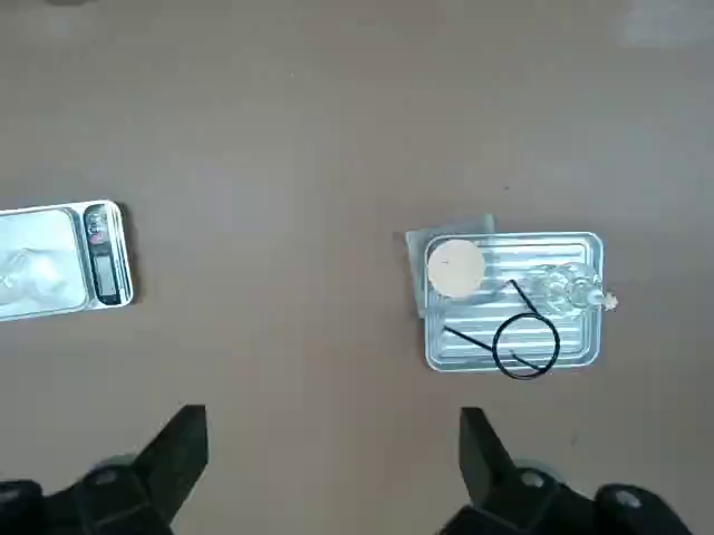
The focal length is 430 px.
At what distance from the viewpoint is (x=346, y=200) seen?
24.09 inches

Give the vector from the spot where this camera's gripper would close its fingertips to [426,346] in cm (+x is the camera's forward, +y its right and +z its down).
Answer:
(47.0, 10.6, 5.4)

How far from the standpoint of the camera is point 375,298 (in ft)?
2.063

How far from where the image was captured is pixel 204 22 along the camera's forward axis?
0.581 m

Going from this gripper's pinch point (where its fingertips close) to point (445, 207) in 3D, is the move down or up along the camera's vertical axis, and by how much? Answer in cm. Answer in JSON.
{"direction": "up", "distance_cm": 14.4}

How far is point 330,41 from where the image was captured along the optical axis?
0.587 m

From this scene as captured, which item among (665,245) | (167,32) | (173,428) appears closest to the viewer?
(173,428)

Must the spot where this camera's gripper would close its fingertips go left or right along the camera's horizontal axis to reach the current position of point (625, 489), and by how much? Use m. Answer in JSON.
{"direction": "right", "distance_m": 0.065}

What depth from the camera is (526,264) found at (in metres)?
0.625

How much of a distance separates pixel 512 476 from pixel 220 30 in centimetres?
65.3

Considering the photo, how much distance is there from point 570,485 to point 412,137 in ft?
1.915

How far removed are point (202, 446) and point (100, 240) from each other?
56.3 centimetres

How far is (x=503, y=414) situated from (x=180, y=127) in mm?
628

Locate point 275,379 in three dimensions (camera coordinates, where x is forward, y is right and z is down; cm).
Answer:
(64.0, -12.4, 15.7)

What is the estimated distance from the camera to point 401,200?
2.012ft

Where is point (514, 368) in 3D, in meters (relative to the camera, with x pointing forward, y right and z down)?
(0.640, 0.231, 0.141)

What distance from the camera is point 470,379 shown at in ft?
2.120

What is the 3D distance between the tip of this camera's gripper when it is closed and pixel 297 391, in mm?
509

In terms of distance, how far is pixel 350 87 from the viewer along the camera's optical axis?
1.951 feet

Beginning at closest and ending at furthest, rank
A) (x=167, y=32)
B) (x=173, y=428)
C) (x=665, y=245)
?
(x=173, y=428) < (x=167, y=32) < (x=665, y=245)

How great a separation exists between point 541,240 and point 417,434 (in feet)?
1.118

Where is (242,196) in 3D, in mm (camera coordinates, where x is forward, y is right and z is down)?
(609, -163, -109)

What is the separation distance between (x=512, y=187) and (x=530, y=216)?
4.9cm

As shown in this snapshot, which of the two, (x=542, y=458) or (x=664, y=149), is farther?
(x=542, y=458)

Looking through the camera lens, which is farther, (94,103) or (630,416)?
(630,416)

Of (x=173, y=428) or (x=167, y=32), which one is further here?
(x=167, y=32)

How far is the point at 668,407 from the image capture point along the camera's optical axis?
25.88 inches
